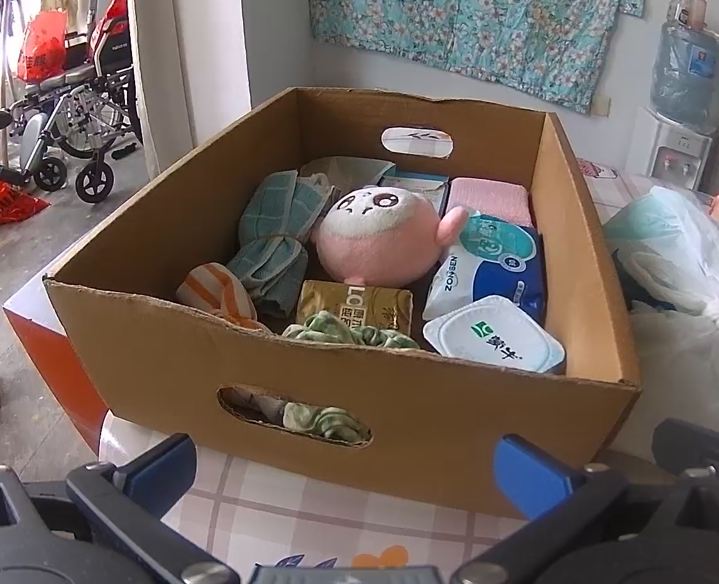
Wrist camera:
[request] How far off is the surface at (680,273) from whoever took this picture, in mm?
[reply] 264 mm
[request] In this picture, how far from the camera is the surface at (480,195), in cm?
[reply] 44.7 cm
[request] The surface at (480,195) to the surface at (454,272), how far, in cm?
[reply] 16.6 cm
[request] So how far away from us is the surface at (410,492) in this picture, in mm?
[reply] 225 mm
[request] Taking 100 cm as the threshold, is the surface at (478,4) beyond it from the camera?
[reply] yes
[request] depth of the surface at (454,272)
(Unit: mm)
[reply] 313 mm
